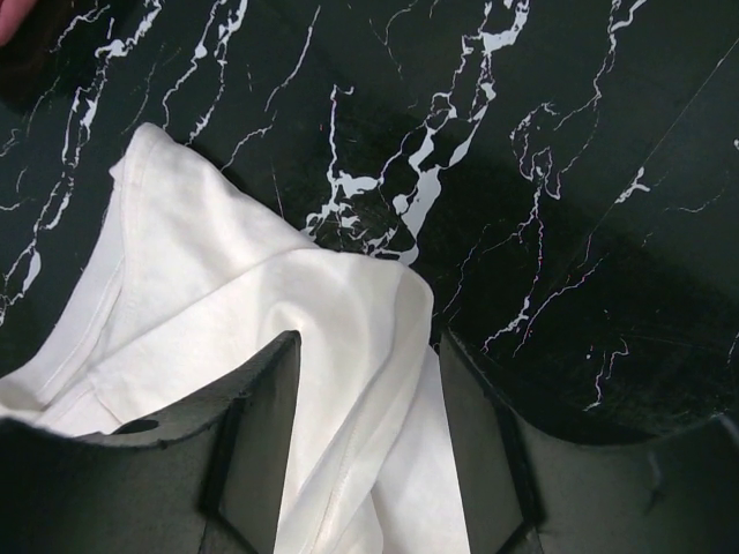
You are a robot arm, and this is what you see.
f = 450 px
Estimate the camera's range to the point at <483, 185>.
A) 13 cm
B) 41 cm
C) 28 cm
D) 19 cm
=> D
what depth is the point at <513, 491> at
A) 16 cm
B) 7 cm
=> B
Tell me the distance between the camera and the point at <689, 87>.
A) 10 cm
B) 27 cm
C) 6 cm
D) 17 cm
=> D
how far away is the point at <389, 156> from the camera in this shot
A) 8 cm
B) 13 cm
C) 32 cm
D) 20 cm
=> D
Estimate depth: the point at <274, 99>.
A) 22 cm
B) 31 cm
=> A
How far away from the viewer does the point at <655, 381> sit?
A) 17 cm
B) 12 cm
=> A
Tell me how far into the scene the point at <495, 19> sits, measured from the camera.
A) 33 cm
B) 19 cm
=> B
